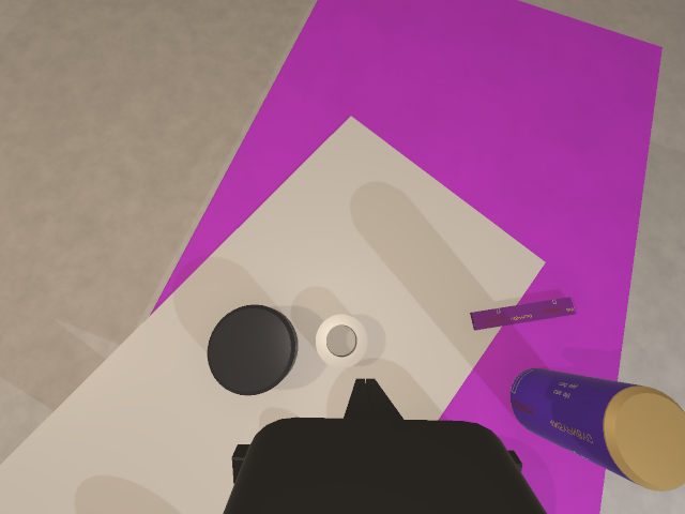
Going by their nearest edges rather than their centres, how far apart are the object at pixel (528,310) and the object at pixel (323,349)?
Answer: 12.2 centimetres
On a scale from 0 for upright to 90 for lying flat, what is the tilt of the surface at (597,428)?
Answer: 0 degrees
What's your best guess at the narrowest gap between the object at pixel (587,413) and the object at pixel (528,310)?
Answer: 4.8 centimetres
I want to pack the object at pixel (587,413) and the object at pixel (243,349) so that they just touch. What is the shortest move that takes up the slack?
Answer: 22.9 centimetres
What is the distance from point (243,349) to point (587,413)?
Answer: 28.7 centimetres
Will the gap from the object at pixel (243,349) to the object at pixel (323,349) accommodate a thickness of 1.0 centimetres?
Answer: yes
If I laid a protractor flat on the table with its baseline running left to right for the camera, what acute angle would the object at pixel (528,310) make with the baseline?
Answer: 9 degrees
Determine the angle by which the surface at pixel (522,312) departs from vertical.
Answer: 90 degrees
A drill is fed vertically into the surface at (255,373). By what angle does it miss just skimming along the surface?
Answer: 90 degrees
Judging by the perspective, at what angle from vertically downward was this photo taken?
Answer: 14 degrees
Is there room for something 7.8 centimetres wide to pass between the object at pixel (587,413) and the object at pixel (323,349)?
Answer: yes
